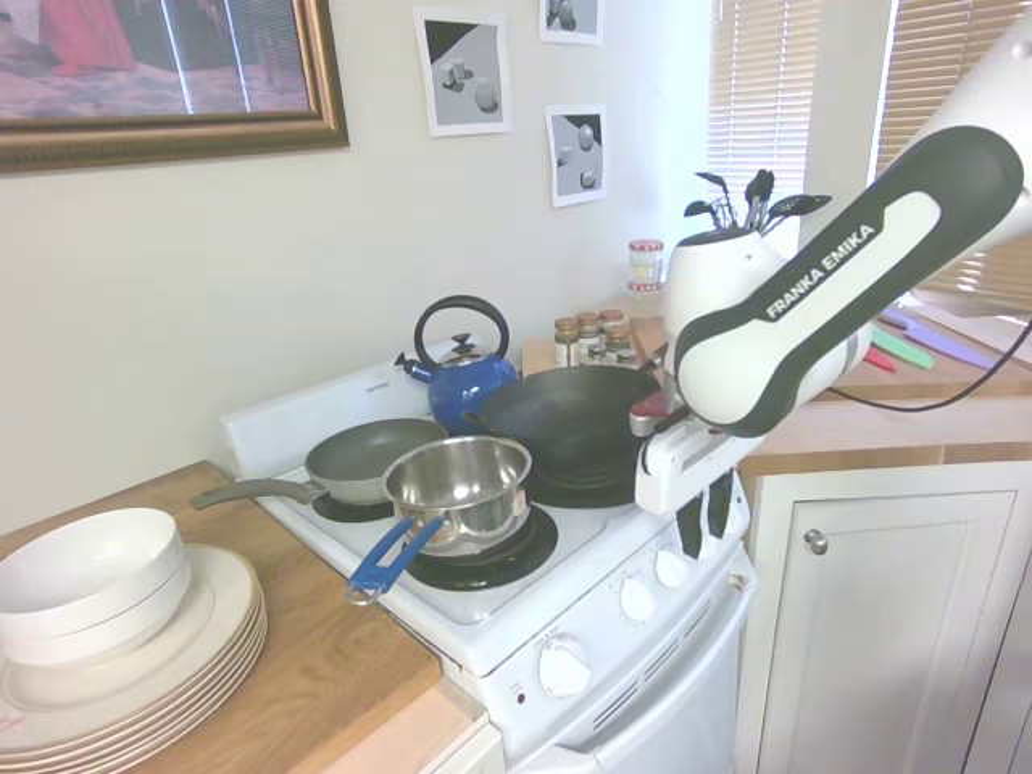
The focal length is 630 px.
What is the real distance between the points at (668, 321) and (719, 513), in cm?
24.7
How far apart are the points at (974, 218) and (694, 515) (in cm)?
39.5
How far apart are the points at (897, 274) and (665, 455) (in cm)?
26.5
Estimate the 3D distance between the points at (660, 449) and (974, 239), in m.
0.30
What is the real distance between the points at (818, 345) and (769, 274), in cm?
13.3
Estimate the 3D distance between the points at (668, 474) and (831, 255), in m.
0.26
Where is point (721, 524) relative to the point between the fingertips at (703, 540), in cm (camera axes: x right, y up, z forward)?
1.9, 1.9, -0.3
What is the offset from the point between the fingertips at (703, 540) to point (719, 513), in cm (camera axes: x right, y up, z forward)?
1.6, 3.2, -0.7
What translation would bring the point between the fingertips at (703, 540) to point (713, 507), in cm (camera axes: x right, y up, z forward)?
1.0, 3.9, -0.3
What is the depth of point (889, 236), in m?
0.37
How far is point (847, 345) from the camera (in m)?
0.49
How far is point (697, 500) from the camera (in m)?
0.66
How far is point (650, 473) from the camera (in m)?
0.60
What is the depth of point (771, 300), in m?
0.42
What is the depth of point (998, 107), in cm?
33.4
